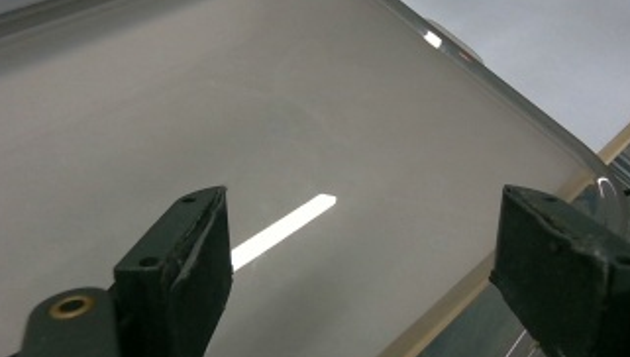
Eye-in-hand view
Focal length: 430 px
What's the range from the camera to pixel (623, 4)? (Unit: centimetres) 27.8
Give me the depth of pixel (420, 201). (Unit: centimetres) 16.9
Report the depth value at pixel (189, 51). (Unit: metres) 0.191
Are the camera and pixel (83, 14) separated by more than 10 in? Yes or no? no
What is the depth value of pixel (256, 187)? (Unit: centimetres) 16.0
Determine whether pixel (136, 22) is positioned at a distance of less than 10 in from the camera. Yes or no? yes
